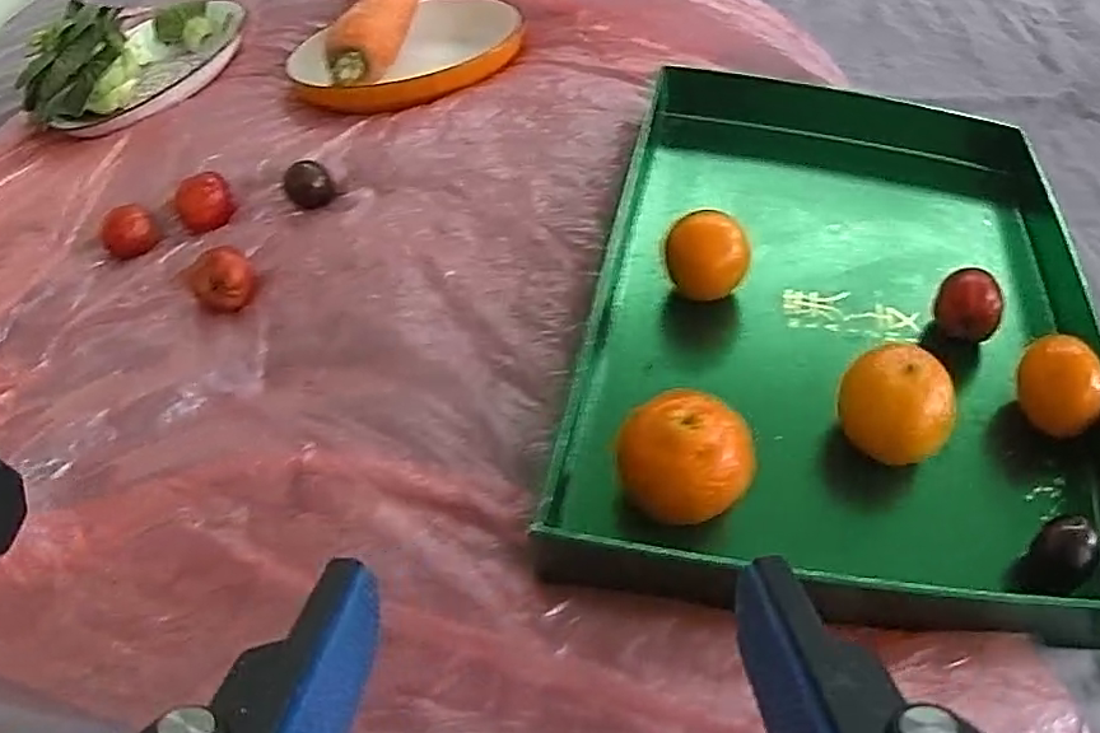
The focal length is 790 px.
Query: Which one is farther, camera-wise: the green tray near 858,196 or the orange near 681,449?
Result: The green tray
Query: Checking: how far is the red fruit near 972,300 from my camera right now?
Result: Around 29.6 cm
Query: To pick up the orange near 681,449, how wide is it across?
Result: Around 4.5 cm
